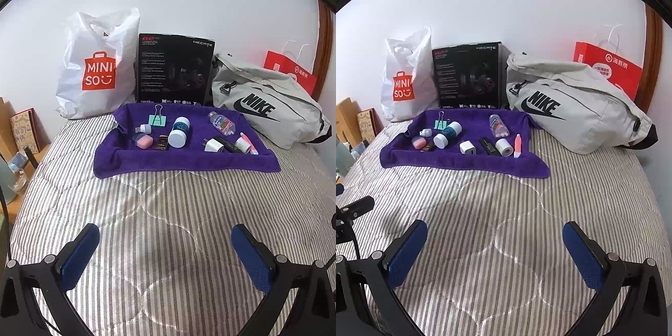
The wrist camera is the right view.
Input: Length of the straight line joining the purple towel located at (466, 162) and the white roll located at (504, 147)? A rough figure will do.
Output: 8 cm
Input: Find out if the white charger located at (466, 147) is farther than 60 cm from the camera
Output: no
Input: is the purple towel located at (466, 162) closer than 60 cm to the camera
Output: yes
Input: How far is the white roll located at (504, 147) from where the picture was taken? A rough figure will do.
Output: 33 cm
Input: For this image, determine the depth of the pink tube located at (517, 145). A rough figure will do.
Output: 35 cm
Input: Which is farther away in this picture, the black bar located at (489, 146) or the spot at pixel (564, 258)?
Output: the black bar located at (489, 146)
